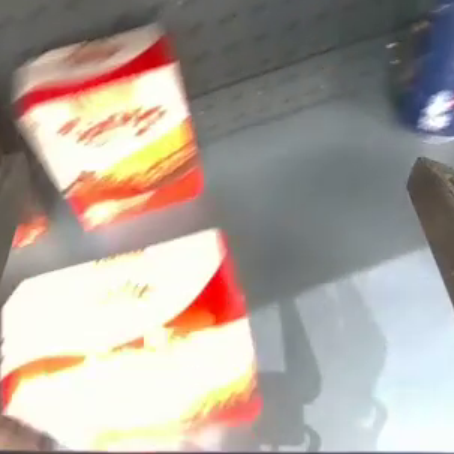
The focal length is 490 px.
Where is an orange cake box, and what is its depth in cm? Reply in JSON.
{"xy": [101, 96], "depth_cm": 31.9}
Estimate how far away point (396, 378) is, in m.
0.286
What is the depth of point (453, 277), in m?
0.101
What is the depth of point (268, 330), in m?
0.318
